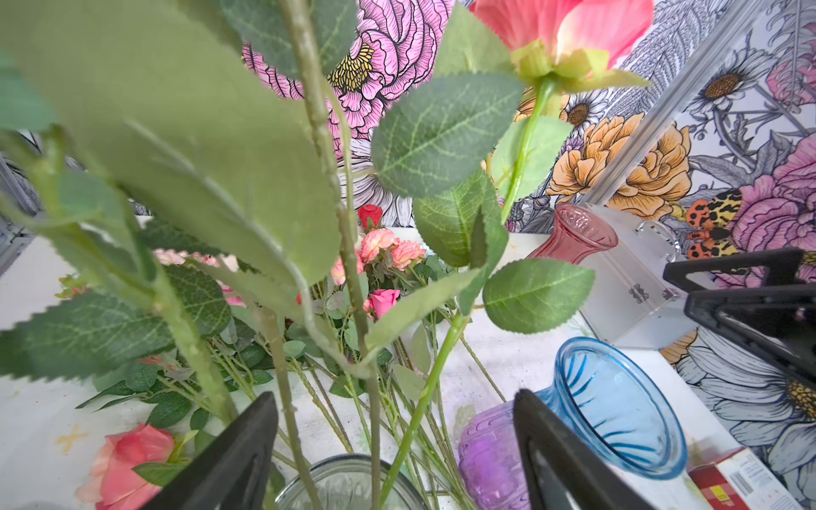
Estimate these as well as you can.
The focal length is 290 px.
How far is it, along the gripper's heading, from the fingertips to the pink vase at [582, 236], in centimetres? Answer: Something like 32.1 centimetres.
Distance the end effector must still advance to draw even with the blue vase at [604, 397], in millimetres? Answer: Roughly 115 millimetres.
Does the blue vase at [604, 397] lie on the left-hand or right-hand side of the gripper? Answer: Right, I think.
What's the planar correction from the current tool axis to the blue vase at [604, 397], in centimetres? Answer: It's 19.1 centimetres right and 14.8 centimetres down.
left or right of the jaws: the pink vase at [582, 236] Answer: I'd say right.
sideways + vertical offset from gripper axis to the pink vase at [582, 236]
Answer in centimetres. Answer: Move 27.1 centimetres right and 8.9 centimetres down.
